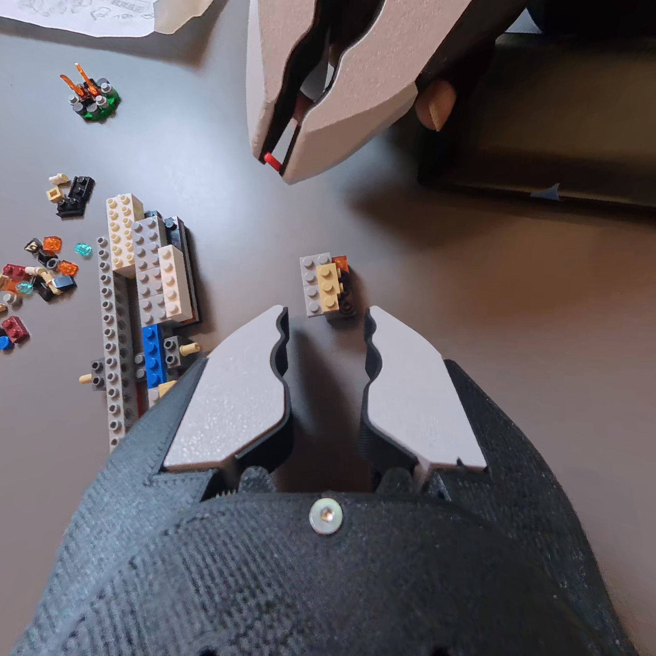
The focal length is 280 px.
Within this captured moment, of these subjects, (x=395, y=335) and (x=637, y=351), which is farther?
(x=637, y=351)

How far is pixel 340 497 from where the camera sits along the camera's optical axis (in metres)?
0.053

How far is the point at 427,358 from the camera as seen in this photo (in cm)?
9.4

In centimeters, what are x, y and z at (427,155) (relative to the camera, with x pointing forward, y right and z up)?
(15.6, 5.6, 9.8)

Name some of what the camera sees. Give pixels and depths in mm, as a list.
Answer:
- small grey-and-tan brick block [325,285]: 133 mm

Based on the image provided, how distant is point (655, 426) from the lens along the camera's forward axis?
0.404 ft

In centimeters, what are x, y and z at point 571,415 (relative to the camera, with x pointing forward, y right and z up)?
(12.8, 11.3, -4.1)

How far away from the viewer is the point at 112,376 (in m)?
0.141

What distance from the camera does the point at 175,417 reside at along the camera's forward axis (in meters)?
0.072

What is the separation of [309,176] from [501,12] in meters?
0.076

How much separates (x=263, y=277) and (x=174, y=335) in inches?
2.39

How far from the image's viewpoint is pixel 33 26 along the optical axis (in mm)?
231

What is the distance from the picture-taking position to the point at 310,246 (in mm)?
161

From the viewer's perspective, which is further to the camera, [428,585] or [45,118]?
[45,118]

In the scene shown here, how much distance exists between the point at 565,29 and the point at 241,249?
0.783 ft

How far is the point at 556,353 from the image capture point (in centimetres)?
13.5

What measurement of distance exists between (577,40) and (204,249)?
0.818 ft

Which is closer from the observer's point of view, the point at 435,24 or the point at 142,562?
the point at 142,562
